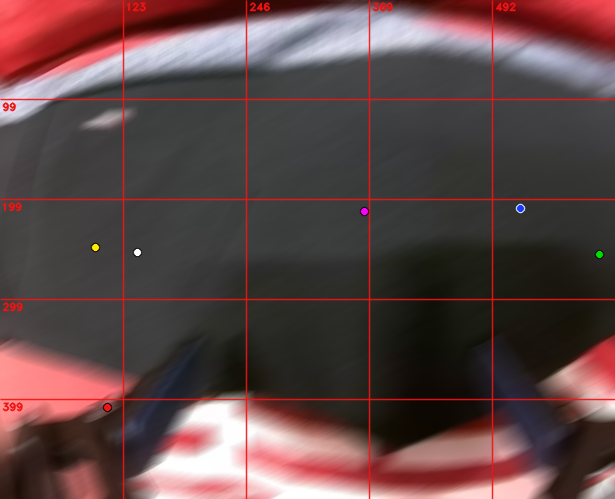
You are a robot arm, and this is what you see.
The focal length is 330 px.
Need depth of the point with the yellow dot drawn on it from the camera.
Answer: 149 mm
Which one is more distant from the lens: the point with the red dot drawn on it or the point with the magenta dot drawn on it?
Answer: the point with the magenta dot drawn on it
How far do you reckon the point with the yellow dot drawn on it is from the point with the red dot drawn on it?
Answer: 107 mm
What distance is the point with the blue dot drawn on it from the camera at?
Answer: 128 mm
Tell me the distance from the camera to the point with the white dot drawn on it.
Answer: 146 mm
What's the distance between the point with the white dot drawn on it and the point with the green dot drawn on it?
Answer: 232 mm
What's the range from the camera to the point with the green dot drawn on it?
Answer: 115 mm
